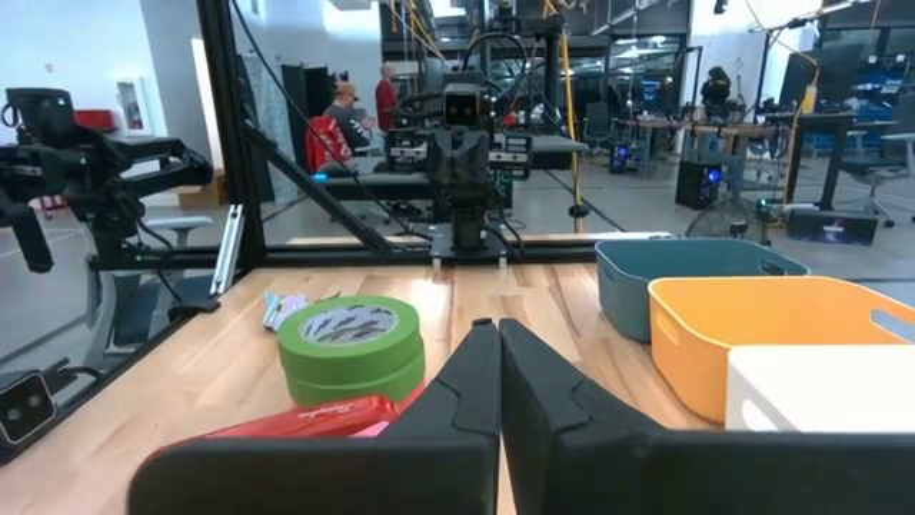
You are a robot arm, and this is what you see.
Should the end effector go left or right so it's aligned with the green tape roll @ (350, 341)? Left for the green tape roll @ (350, 341).
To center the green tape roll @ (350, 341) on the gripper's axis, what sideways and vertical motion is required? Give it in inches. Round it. It's 4 inches left and 5 inches down.
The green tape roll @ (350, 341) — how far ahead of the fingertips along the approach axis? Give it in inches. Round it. Approximately 9 inches.
